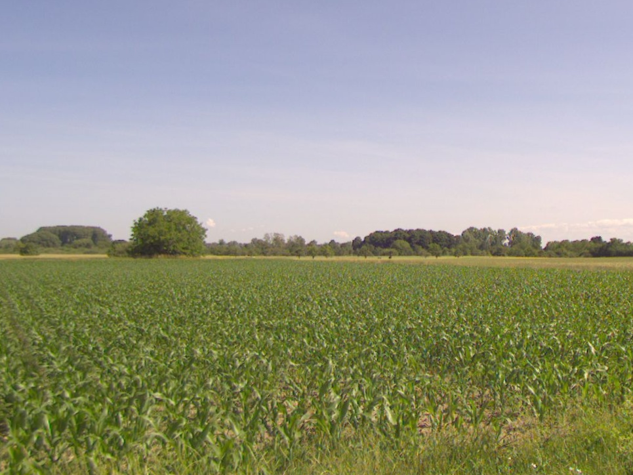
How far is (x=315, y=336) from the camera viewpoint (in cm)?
1283

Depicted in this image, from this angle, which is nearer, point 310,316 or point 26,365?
point 26,365

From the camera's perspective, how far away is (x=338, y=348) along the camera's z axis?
13.4m

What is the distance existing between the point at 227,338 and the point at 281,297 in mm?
12844

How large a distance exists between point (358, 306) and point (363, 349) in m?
9.43

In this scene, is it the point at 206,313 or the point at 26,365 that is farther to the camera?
the point at 206,313

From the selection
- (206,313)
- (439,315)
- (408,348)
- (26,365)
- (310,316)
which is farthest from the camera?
(206,313)

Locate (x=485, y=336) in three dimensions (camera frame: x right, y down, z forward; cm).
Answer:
(329, 184, 1226)

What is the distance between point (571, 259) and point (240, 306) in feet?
198

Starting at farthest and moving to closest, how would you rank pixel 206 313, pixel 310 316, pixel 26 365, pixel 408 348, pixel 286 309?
pixel 286 309
pixel 206 313
pixel 310 316
pixel 26 365
pixel 408 348

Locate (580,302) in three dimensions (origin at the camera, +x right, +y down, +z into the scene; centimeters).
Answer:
(924, 219, 2178)

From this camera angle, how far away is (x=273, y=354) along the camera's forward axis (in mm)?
12481

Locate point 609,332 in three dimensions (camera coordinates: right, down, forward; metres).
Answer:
(5.87, 1.83, 12.42)

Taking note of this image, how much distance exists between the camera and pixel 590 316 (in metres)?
17.4

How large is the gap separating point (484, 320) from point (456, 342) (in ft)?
16.3

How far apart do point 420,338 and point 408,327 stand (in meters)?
2.63

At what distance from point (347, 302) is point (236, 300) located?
164 inches

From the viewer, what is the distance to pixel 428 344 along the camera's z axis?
12.5m

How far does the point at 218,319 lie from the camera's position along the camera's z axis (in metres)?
18.3

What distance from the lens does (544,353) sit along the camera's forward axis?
1079cm

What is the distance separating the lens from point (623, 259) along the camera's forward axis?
65.9 metres

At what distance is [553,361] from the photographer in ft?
32.2

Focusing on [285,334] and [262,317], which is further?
[262,317]
